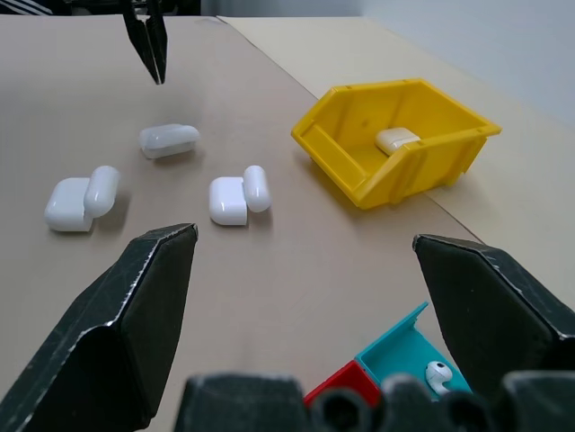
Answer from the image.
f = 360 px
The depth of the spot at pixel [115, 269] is 66 millimetres.
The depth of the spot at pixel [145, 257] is 69 millimetres.
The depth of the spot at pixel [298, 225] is 301 millimetres.
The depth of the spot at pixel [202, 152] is 350 millimetres.
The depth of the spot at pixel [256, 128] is 396 millimetres.
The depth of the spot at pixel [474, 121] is 362 millimetres.
